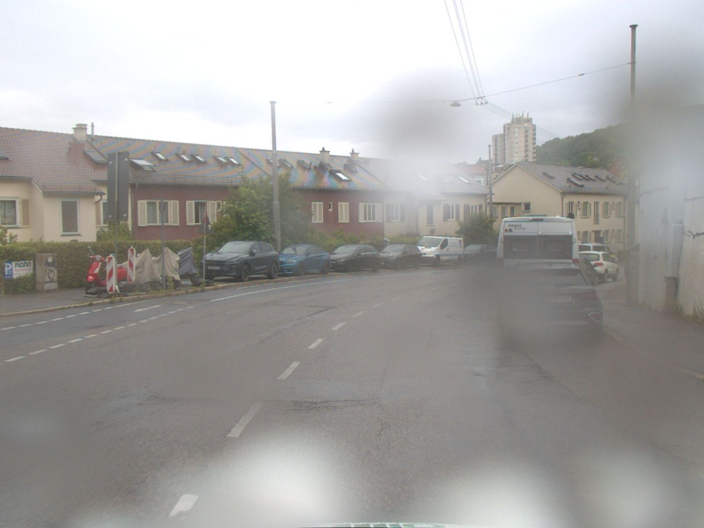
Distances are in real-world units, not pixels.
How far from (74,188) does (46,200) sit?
67.6 inches

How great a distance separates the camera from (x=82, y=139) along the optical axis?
4275 cm

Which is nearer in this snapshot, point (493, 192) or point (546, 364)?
point (546, 364)

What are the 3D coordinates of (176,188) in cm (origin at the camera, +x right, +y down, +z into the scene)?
(-1074, -441, 4335)

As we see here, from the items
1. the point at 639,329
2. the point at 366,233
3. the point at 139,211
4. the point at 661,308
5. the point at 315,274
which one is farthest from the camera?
the point at 366,233

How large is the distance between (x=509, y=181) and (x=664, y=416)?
2676 inches

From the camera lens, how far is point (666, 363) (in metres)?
10.5

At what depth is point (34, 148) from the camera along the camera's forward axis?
39.6 metres

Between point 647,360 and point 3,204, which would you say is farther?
point 3,204

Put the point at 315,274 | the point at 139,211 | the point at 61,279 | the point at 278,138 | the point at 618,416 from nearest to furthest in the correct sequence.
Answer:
the point at 618,416 → the point at 61,279 → the point at 315,274 → the point at 278,138 → the point at 139,211

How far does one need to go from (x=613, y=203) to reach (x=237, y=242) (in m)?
56.9

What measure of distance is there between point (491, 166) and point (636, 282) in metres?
40.2

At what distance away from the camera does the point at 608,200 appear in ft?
248

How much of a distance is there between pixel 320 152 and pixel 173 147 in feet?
43.2

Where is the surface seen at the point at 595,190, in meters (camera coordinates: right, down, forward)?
(25.22, -7.20, 73.38)

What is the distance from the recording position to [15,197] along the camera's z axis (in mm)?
35780

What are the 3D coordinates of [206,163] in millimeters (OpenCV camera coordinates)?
(-9761, -6393, 47456)

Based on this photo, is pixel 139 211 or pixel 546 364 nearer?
pixel 546 364

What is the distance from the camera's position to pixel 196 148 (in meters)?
49.5

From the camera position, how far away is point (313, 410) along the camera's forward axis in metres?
7.20

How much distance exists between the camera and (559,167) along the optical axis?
252ft

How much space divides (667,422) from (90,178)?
3708 cm

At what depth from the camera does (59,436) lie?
6.12 meters
